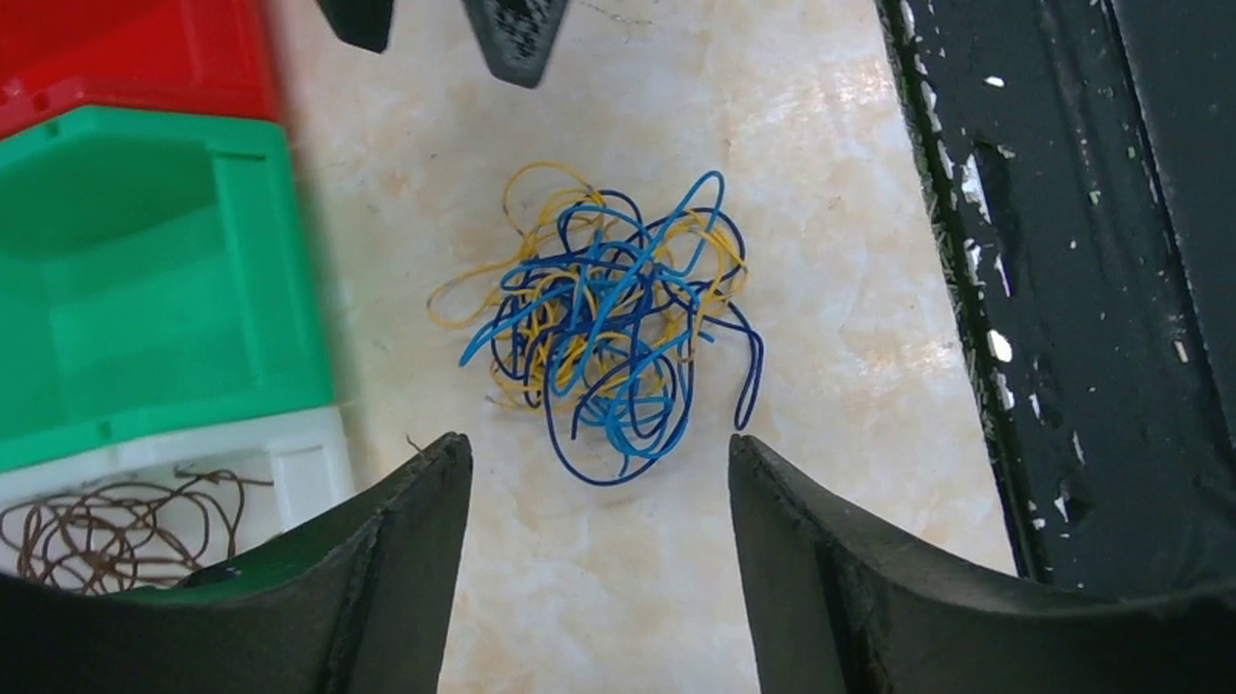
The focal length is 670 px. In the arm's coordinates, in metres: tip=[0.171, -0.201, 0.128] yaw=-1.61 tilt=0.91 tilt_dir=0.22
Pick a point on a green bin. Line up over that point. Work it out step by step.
Green bin: pixel (128, 319)
Where the gripper would land: (689, 419)
Error right in the picture: about -0.277 m
Error up in the picture: about 0.042 m
Picture right, in the arm's axes = (cos(yaw), sin(yaw)) = (cos(-1.61), sin(-1.61)) = (-0.039, -0.999)
Picture up, in the arm's axes = (-sin(yaw), cos(yaw)) = (0.999, -0.039)
Move = error right * picture right + error up * picture up = -0.277 * (-0.039, -0.999) + 0.042 * (0.999, -0.039) = (0.053, 0.275) m
Goal = tip + move = (0.171, -0.201) + (0.053, 0.275) = (0.224, 0.074) m
Distance to move = sqrt(0.053^2 + 0.275^2) = 0.280 m
Lined up to begin with (within 0.02 m)? 0.280 >= 0.02, so no
